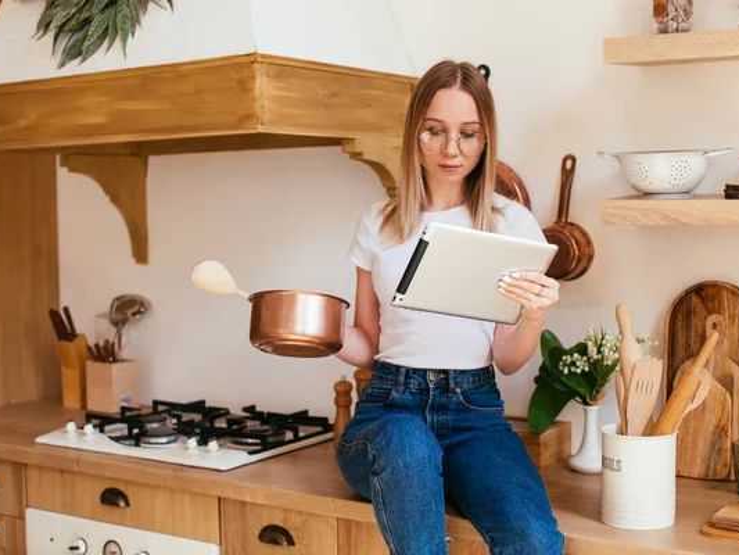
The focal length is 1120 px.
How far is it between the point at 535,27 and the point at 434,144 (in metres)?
0.49

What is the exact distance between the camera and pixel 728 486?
2171 millimetres

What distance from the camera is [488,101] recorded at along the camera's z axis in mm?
2100

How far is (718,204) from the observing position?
6.53 ft

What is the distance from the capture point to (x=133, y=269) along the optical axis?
3.17 m

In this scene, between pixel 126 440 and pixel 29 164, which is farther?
pixel 29 164

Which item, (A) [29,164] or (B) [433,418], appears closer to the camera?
(B) [433,418]

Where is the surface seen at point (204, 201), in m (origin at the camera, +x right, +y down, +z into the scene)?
(-0.44, -0.20, 3.01)

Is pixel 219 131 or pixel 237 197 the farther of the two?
pixel 237 197

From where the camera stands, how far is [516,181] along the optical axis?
2445mm

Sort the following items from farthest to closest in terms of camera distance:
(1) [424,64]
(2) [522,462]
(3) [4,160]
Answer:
(3) [4,160], (1) [424,64], (2) [522,462]

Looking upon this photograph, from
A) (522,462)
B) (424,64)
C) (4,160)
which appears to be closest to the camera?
(522,462)

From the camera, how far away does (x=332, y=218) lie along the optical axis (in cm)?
277

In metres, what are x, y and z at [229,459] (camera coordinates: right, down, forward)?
(-0.30, 0.39, 2.39)

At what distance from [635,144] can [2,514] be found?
67.0 inches

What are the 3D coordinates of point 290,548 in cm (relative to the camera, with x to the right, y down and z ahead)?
(-16, 54, 223)

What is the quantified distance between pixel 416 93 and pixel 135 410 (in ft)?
4.17

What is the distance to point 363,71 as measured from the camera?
2.42 m

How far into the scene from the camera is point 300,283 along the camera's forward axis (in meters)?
2.84

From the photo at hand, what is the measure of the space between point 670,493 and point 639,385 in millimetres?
197

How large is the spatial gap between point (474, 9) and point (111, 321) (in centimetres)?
134

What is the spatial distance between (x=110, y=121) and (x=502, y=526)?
48.5 inches

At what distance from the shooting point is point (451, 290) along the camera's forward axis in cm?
190
